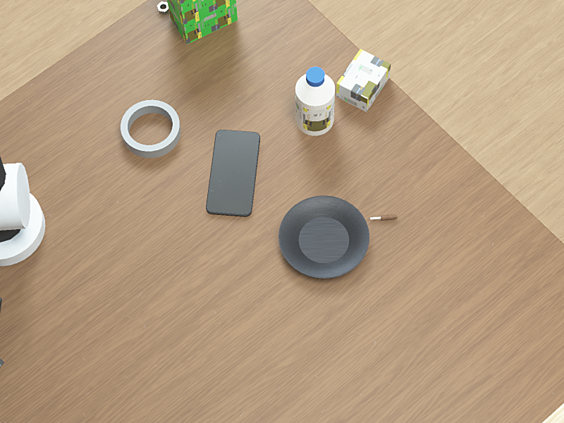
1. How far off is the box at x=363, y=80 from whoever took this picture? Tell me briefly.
The distance from the camera to the box at x=363, y=80 is 2.02 meters.
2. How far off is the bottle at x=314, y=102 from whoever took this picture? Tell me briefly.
The distance from the camera to the bottle at x=314, y=102 is 1.93 meters.
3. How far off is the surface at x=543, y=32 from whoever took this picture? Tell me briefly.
The distance from the camera to the surface at x=543, y=32 is 3.14 meters.
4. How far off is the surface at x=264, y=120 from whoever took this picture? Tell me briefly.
The distance from the camera to the surface at x=264, y=120 is 2.04 meters.
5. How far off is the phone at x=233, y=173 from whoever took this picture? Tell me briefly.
The distance from the camera to the phone at x=233, y=173 is 1.98 meters.
